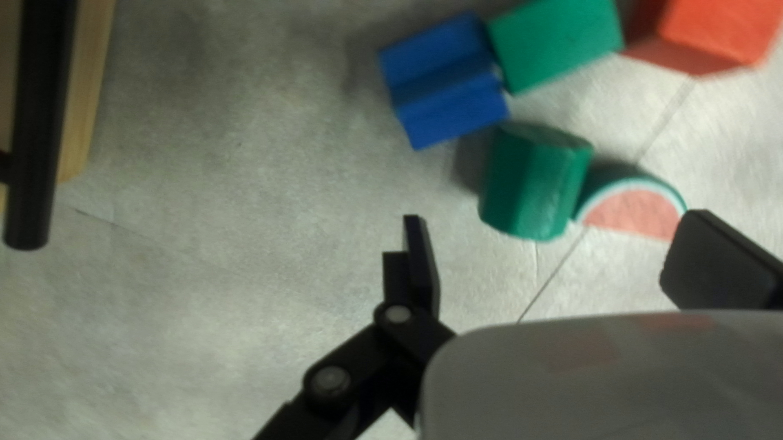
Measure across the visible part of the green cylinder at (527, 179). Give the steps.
Actual size ≈ 3.9 cm
Opposite edges: (485, 165), (578, 197)
Apparent size = √((578 - 485)² + (197 - 165)²) = 98 px
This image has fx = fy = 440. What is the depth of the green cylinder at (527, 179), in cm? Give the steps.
Depth = focal length · actual size / apparent size = 440 · 3.9 / 98 = 17.5 cm
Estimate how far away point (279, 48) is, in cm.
19.5
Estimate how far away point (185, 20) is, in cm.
19.3
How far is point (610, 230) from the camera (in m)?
0.221
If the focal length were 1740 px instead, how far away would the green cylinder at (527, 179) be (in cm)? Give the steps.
Depth = focal length · actual size / apparent size = 1740 · 3.9 / 98 = 69.2 cm
